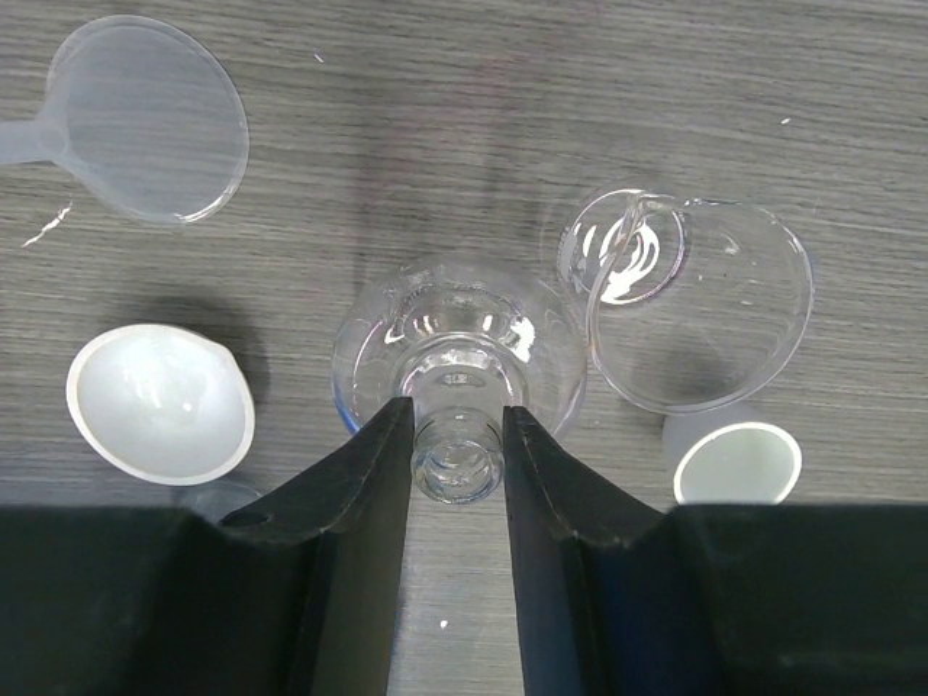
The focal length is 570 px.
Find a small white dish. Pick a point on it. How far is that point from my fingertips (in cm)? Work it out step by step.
Where the fingertips would meet: at (455, 416), depth: about 14.9 cm
Small white dish: at (160, 398), depth: about 20.8 cm
Ahead = object depth - fingertip depth = 20.8 - 14.9 = 5.9 cm
Right of the fingertips: about -11.0 cm
Down from the fingertips: about 0.1 cm
Total distance = sqrt(ahead^2 + right^2 + down^2) = sqrt(5.9^2 + (-11.0)^2 + 0.1^2) = 12.5 cm
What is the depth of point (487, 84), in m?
0.182
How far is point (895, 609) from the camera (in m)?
0.030
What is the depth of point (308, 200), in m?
0.195
